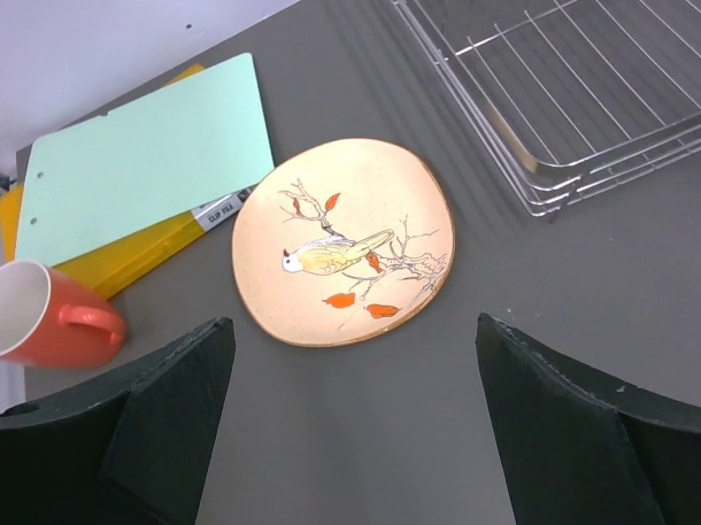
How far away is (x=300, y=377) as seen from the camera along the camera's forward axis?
37.4 cm

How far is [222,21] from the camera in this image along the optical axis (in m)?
0.567

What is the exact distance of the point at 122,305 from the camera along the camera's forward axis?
45.2cm

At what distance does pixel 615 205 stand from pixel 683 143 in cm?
8.0

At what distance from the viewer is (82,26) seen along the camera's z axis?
1.693 feet

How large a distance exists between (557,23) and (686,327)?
12.66 inches

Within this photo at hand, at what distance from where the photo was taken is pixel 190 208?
0.456m

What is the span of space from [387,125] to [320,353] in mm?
238

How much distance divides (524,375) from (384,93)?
0.423 metres

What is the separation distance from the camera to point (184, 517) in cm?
10.7

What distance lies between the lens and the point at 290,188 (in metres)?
0.439

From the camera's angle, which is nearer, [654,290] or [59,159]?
[654,290]

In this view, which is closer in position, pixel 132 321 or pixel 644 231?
pixel 644 231

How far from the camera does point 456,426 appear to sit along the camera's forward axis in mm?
329

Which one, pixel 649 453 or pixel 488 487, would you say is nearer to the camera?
pixel 649 453

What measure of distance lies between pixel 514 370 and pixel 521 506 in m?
0.033

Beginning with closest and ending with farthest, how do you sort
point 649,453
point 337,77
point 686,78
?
point 649,453 → point 686,78 → point 337,77

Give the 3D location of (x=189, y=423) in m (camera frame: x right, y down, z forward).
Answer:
(-0.040, 0.040, 0.110)

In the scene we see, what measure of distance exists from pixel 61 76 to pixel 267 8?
0.269m

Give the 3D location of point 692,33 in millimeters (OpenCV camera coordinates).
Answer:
(314, -210, 411)

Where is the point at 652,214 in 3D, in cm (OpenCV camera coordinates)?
(24.2, -3.9, 35.6)

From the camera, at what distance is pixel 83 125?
0.575 metres

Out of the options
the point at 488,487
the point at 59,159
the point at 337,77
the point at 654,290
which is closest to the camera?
the point at 488,487
